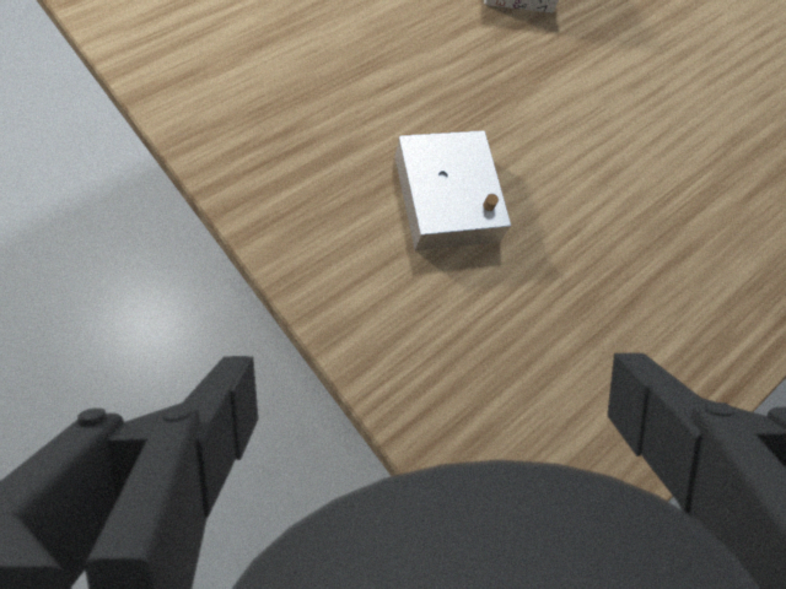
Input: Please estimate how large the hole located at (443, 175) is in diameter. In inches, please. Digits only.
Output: 0.3
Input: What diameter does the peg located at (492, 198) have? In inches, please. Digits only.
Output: 0.4
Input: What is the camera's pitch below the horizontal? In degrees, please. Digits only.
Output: 67
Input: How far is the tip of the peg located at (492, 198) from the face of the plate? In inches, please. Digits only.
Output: 0.4
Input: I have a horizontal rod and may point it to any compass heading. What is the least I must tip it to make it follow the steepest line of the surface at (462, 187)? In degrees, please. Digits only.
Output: 0
